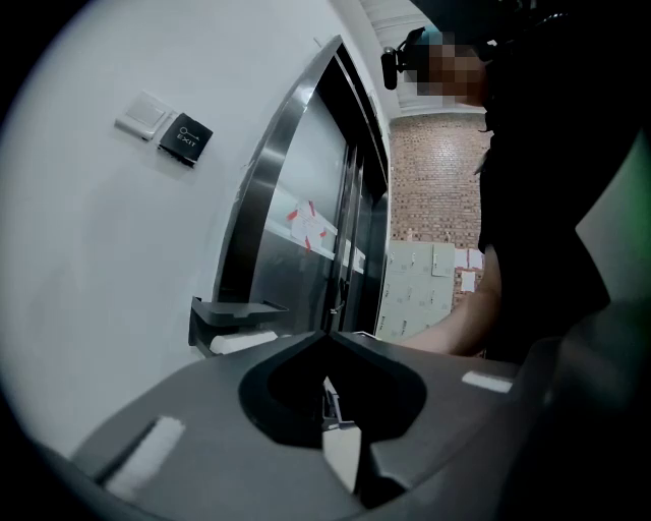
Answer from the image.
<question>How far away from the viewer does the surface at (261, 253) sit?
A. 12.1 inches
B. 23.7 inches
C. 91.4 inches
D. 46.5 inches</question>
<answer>B</answer>
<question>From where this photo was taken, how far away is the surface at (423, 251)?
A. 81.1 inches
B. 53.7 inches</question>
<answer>A</answer>
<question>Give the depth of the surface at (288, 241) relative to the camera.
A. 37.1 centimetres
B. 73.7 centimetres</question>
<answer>B</answer>
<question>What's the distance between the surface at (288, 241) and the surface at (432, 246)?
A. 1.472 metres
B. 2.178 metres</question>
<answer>B</answer>
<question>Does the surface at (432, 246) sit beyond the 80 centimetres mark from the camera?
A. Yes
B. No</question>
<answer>A</answer>
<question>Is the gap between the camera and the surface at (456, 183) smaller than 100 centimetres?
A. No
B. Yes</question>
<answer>A</answer>
